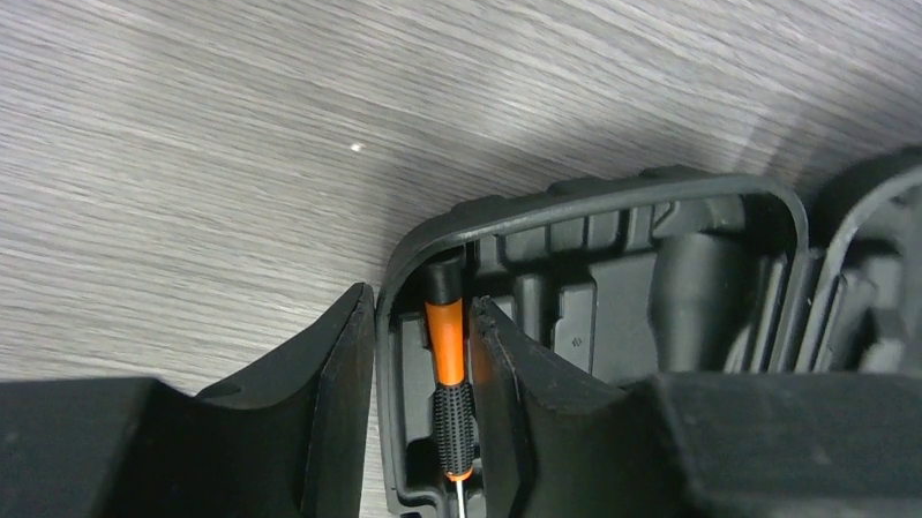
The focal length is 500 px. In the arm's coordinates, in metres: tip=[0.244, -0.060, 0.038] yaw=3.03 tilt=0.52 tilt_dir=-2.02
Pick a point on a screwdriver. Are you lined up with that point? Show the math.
Screwdriver: pixel (444, 269)
Spot straight below the gripper: (420, 299)
Offset right in the picture: about 0.007 m
Offset up in the picture: about 0.010 m
Picture right, in the arm's axes = (cos(yaw), sin(yaw)) = (cos(3.03), sin(3.03)) = (-0.994, 0.111)
Picture up, in the arm's axes = (-sin(yaw), cos(yaw)) = (-0.111, -0.994)
Move = offset right * picture right + offset up * picture up = 0.007 * (-0.994, 0.111) + 0.010 * (-0.111, -0.994) = (-0.008, -0.009) m
Goal = tip + move = (0.244, -0.060) + (-0.008, -0.009) = (0.236, -0.069) m
Distance to move = sqrt((-0.008)^2 + (-0.009)^2) = 0.012 m
Lined up (within 0.02 m)? 0.012 < 0.02, so yes
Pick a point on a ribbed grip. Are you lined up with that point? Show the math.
Ribbed grip: pixel (455, 396)
Spot straight below the gripper: (420, 299)
Offset right in the picture: about 0.010 m
Offset up in the picture: about -0.033 m
Picture right, in the arm's axes = (cos(yaw), sin(yaw)) = (cos(3.03), sin(3.03)) = (-0.994, 0.111)
Picture up, in the arm's axes = (-sin(yaw), cos(yaw)) = (-0.111, -0.994)
Move = offset right * picture right + offset up * picture up = 0.010 * (-0.994, 0.111) + (-0.033) * (-0.111, -0.994) = (-0.006, 0.034) m
Goal = tip + move = (0.244, -0.060) + (-0.006, 0.034) = (0.238, -0.026) m
Distance to move = sqrt((-0.006)^2 + 0.034^2) = 0.035 m
Lined up (within 0.02 m)? 0.035 >= 0.02, so no
